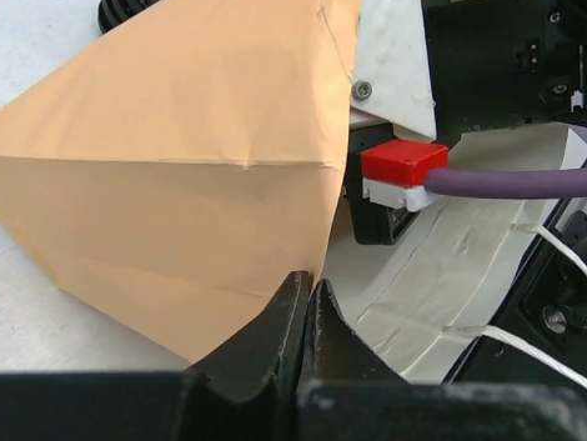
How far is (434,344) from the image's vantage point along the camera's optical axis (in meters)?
0.212

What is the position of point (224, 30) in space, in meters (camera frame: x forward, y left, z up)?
(0.149, 0.021, 0.057)

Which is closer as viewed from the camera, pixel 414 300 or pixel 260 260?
pixel 260 260

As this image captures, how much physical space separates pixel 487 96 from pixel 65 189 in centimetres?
17.6

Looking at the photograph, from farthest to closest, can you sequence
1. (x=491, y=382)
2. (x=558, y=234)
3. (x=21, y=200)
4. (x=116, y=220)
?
(x=558, y=234), (x=491, y=382), (x=21, y=200), (x=116, y=220)

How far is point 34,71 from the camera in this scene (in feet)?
1.366

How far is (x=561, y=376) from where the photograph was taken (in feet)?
1.516

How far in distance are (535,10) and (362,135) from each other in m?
0.091

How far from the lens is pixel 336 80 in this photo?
12.3 cm

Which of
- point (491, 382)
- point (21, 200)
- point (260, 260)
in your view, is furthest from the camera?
point (491, 382)

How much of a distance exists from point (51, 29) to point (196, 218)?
373mm

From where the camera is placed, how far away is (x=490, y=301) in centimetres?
21.8

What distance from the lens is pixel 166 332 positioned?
0.751 feet

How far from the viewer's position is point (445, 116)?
0.206 metres

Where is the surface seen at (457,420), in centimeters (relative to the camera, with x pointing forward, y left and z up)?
(3.1, -1.1, -1.3)

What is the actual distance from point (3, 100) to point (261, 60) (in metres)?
0.340

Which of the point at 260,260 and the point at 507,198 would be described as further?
the point at 260,260

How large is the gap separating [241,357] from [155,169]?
9.2 centimetres

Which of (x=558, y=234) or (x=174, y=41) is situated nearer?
(x=174, y=41)

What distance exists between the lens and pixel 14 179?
0.234m

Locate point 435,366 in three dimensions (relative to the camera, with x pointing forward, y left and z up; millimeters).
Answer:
(208, -62, -63)

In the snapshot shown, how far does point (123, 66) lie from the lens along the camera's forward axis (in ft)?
0.597

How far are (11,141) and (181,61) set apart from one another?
114 mm
